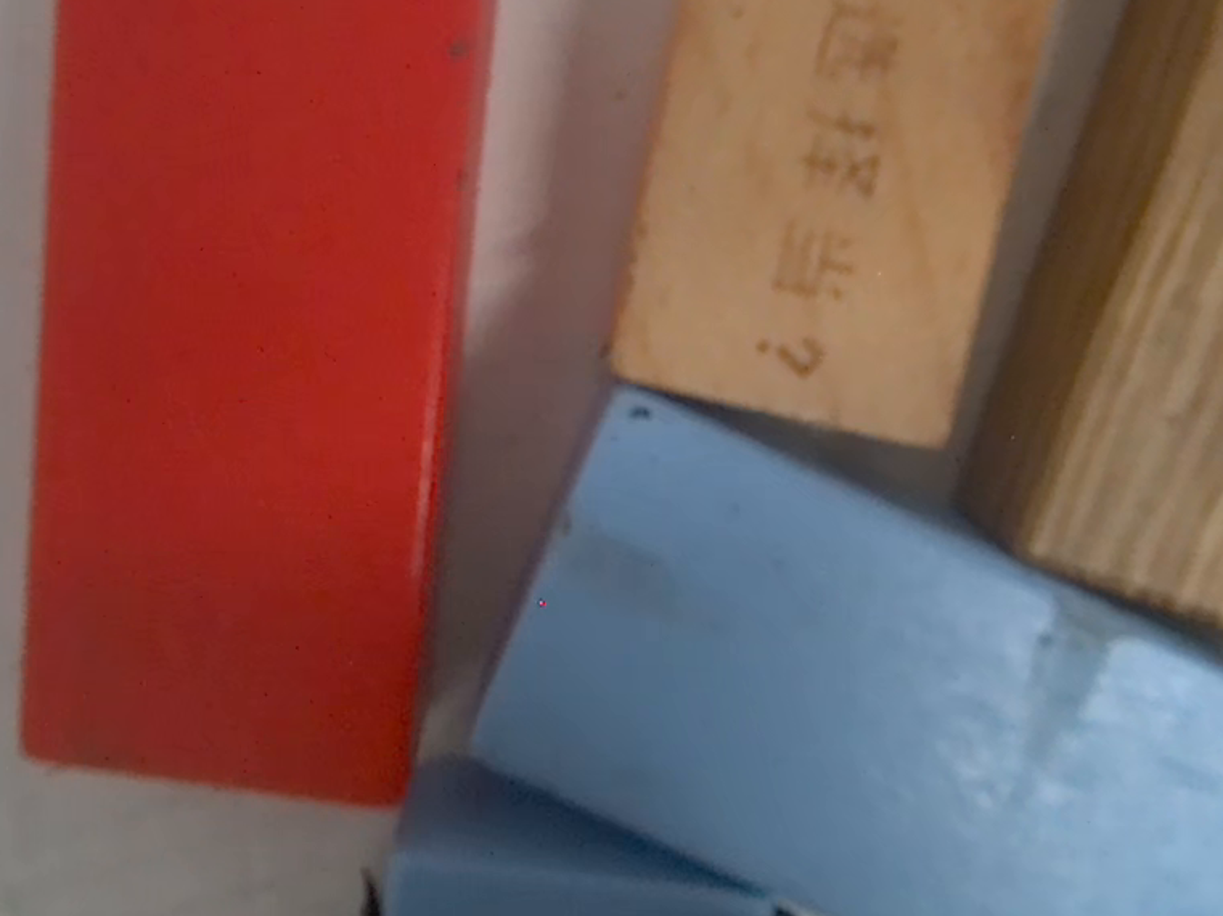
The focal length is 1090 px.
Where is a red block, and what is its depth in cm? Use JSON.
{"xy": [275, 32], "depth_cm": 7.2}
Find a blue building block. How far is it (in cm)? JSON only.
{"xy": [801, 682], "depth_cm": 7.6}
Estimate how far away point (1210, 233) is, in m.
0.071
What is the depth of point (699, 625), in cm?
7.6
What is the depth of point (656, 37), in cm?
8.4
